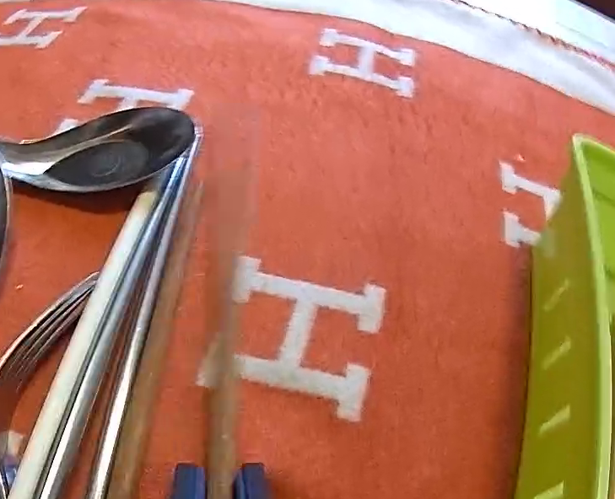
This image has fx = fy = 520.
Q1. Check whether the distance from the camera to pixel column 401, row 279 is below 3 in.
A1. no

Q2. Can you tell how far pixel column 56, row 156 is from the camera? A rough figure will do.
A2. 7 in.

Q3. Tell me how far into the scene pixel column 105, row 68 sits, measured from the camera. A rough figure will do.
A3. It's about 8 in away.

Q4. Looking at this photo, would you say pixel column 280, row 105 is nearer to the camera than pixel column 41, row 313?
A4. no

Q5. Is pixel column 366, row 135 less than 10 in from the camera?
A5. yes

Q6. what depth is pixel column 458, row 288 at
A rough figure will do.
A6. Somewhere near 7 in.

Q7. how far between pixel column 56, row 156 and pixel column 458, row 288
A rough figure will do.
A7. About 6 in, straight-line.

